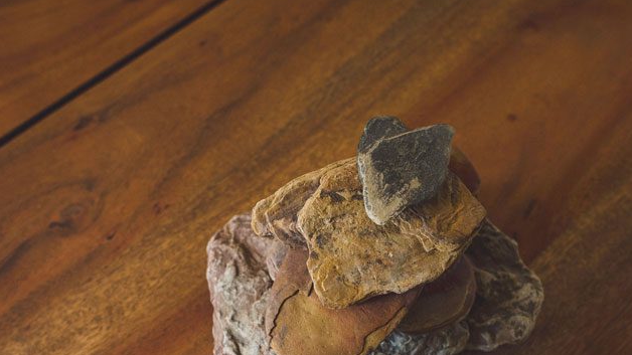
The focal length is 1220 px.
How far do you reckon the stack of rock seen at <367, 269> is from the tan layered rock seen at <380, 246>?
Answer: 0.8 centimeters.
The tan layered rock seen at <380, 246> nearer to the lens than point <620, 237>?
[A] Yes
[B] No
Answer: A
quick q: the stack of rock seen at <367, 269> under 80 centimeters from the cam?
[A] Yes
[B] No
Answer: A
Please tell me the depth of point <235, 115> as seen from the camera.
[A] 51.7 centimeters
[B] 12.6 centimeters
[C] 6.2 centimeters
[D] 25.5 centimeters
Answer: A
